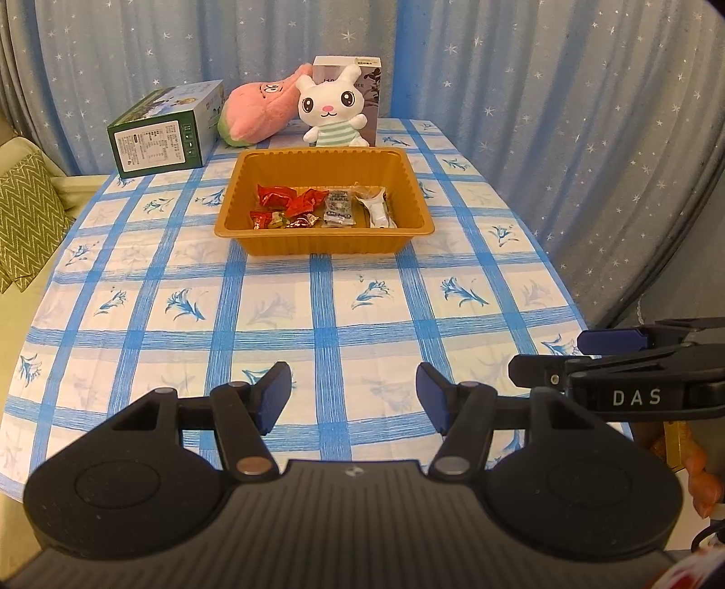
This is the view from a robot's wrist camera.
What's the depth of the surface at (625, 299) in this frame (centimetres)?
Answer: around 106.9 centimetres
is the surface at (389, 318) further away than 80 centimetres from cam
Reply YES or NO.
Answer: NO
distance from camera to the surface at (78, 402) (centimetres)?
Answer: around 28.0 centimetres
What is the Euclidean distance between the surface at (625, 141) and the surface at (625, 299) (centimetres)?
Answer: around 67.1 centimetres
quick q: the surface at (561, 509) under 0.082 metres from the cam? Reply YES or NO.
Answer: YES
